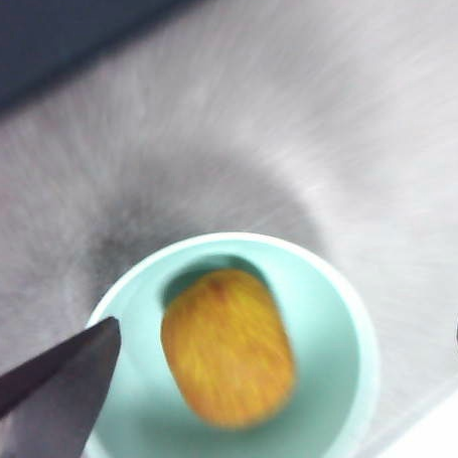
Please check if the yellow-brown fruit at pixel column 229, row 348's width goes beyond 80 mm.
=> no
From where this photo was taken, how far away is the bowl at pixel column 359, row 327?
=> 21.3 cm or so.
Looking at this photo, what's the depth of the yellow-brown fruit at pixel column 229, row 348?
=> Around 20.5 cm.
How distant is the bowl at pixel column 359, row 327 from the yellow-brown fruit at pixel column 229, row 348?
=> Roughly 6.1 cm in a straight line.
